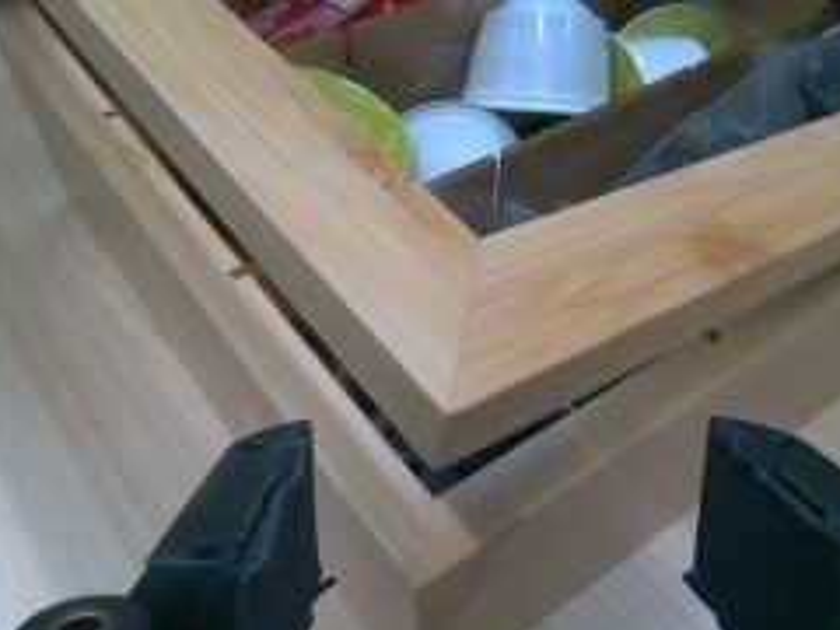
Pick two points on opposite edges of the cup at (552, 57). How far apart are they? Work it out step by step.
Actual span: about 4.0 cm
Endpoints: (474, 57), (607, 57)
Apparent span = 607 - 474 = 133 px
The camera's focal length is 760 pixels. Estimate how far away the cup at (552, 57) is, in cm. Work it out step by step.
Distance from the camera = focal length * actual span / apparent span = 760 * 4.0 / 133 = 22.9 cm
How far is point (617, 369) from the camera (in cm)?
12.3
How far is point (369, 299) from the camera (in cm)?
11.8
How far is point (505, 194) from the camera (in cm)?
19.0
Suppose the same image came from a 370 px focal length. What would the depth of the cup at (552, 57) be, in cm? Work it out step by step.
Distance from the camera = focal length * actual span / apparent span = 370 * 4.0 / 133 = 11.1 cm
